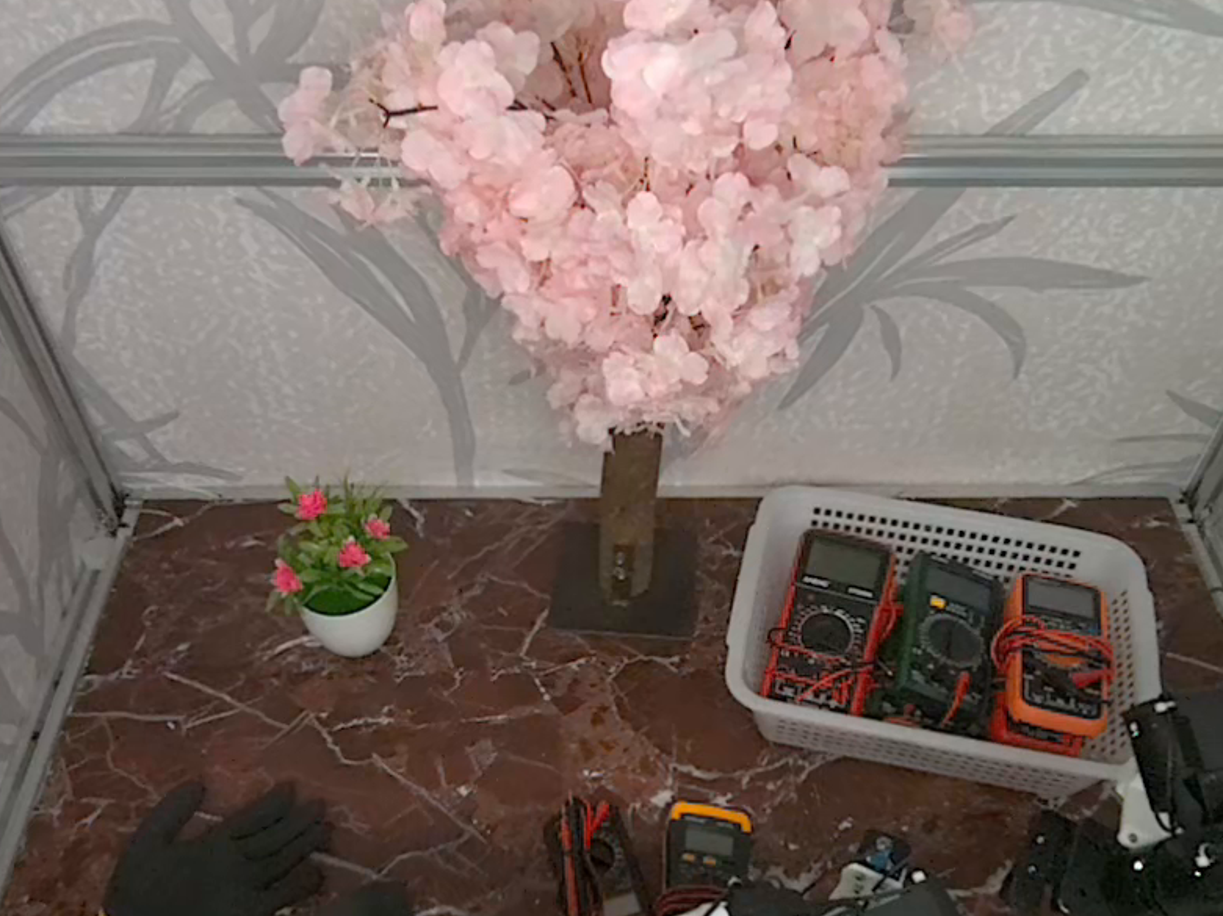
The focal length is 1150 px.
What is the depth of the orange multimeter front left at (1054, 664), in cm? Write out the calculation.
Edge pixels: (992, 664), (1115, 664)
Real size ≈ 10.1 cm
Size in pixels = 1115 − 992 = 123 px
Distance from the camera = focal length × real size / size in pixels = 1150 × 10.1 / 123 = 94.4 cm
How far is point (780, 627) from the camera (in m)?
1.019
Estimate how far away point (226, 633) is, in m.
1.124
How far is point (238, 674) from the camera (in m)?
1.086
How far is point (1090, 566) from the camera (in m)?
1.059
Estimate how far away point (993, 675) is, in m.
1.007
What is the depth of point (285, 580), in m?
1.003
